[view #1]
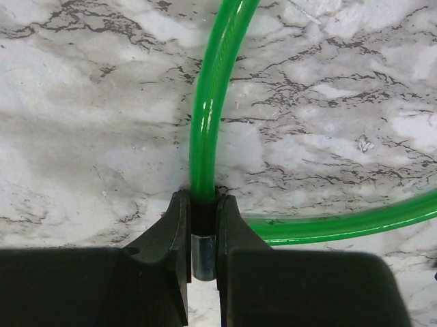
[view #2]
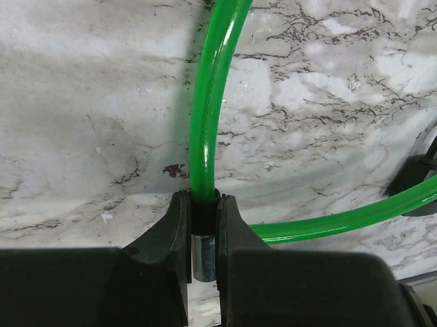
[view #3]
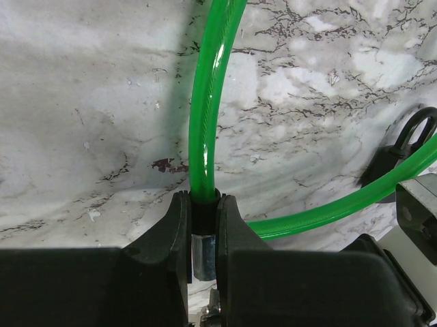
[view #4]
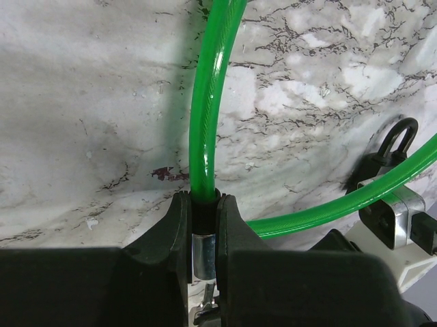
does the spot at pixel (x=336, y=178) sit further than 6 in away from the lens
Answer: Yes
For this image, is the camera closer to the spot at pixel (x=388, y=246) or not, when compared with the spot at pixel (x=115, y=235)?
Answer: No
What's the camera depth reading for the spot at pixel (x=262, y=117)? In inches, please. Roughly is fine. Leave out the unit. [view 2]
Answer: 6
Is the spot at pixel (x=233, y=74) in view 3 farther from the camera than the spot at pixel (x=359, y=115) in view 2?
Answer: No
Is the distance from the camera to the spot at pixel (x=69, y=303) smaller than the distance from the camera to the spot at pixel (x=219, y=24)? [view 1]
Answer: Yes
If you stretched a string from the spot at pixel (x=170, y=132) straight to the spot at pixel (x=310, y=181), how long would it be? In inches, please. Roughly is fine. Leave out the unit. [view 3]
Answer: 5
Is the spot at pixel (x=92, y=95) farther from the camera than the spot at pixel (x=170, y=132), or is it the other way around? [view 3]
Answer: spot at pixel (x=170, y=132)
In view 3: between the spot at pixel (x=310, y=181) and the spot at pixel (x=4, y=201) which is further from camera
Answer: spot at pixel (x=310, y=181)
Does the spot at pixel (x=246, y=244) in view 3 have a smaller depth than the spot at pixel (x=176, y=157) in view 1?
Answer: Yes
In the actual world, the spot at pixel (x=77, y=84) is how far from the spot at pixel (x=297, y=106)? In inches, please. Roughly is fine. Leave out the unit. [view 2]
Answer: 4
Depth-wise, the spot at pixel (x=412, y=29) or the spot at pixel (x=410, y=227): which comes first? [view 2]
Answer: spot at pixel (x=412, y=29)
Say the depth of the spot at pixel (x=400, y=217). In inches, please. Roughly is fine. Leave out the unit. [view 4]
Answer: 7
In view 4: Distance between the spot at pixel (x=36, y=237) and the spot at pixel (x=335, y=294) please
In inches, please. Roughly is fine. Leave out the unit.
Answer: 6
